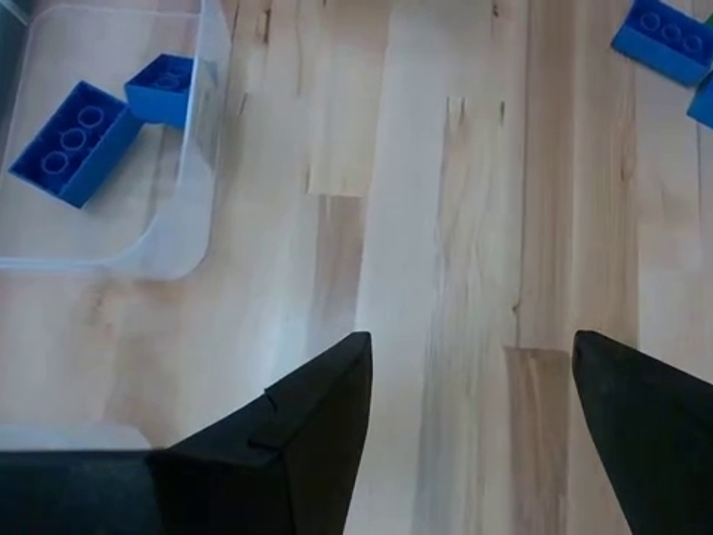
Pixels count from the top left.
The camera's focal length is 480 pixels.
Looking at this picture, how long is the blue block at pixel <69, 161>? 6.3 cm
